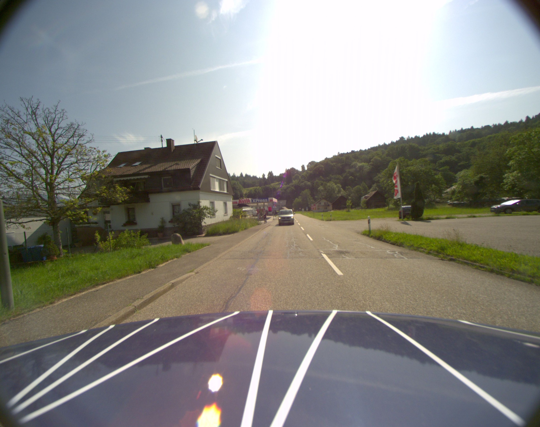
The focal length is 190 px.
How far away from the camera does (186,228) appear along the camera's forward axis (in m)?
18.3

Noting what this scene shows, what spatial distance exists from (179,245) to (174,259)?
320 cm

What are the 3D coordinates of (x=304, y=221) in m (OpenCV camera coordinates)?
(4.99, 0.90, 28.22)

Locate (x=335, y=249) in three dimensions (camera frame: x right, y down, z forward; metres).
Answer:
(2.91, 1.53, 8.60)

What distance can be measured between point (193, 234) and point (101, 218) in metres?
10.8

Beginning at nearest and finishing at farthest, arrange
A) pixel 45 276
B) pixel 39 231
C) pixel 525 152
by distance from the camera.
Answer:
pixel 45 276, pixel 39 231, pixel 525 152

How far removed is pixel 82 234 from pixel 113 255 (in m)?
15.6

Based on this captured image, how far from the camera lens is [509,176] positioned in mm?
31873

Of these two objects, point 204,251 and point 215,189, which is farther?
point 215,189

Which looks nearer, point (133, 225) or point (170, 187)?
point (133, 225)

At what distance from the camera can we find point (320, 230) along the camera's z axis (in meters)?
16.2

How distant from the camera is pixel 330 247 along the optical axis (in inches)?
356

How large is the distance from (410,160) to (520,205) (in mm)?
45917

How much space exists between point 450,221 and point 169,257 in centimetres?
2027

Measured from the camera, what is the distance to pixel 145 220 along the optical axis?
19240 mm

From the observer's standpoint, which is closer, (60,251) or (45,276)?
(45,276)

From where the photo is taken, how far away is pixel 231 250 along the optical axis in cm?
873

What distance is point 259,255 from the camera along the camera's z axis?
7.75m

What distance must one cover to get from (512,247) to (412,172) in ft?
194

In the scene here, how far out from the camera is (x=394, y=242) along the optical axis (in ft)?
30.1

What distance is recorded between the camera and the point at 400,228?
14151 mm

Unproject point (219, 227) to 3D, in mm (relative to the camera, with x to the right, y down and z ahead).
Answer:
(-4645, 1071, 16976)

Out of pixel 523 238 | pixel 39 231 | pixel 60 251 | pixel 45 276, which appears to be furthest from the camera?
pixel 39 231
